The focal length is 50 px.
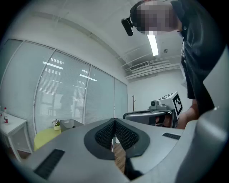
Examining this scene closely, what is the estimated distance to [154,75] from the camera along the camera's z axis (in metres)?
2.33

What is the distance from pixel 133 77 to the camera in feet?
8.65

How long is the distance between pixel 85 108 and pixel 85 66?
1.11 meters

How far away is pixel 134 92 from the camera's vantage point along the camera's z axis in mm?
2711

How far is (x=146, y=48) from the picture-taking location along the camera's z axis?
1.71m

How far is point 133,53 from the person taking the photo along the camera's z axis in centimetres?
207.7

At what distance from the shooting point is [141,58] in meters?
2.28

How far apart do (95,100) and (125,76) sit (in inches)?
83.93

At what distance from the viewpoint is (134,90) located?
2730 mm

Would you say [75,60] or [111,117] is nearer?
[75,60]

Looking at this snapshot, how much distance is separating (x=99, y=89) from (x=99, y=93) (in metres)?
0.13

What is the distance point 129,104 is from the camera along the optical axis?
2.69m

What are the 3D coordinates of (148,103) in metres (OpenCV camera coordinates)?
(1.535, 0.529, 2.232)

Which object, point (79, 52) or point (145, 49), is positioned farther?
point (145, 49)

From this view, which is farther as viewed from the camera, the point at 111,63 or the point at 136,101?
the point at 136,101

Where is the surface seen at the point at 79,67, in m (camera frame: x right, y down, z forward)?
(-0.913, -0.650, 1.189)

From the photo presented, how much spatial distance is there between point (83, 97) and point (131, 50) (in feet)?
8.21

